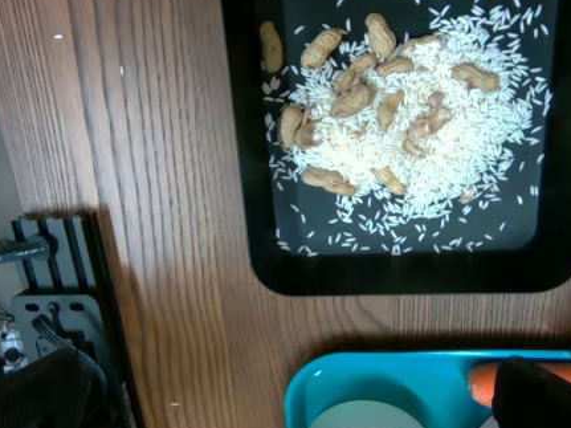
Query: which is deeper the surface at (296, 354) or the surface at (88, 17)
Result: the surface at (296, 354)
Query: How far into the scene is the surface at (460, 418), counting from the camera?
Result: about 31.2 centimeters
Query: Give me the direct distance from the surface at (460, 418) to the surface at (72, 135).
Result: about 34.3 centimeters
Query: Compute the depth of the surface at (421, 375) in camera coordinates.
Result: about 30.7 centimeters
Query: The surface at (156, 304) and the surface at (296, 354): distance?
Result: about 11.1 centimeters
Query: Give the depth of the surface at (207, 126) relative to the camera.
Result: about 28.0 centimeters
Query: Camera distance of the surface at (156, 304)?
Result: about 32.5 centimeters
